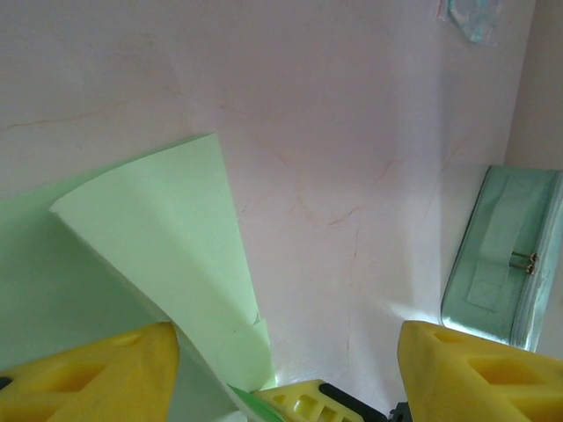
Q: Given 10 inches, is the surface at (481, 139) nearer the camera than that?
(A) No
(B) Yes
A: A
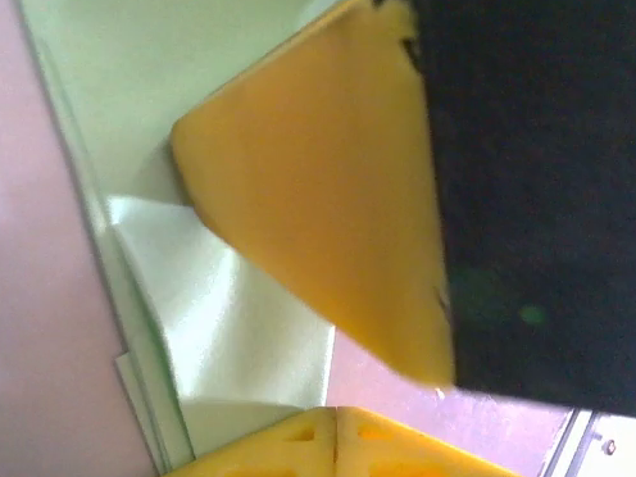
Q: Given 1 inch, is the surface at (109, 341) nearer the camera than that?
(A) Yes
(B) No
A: B
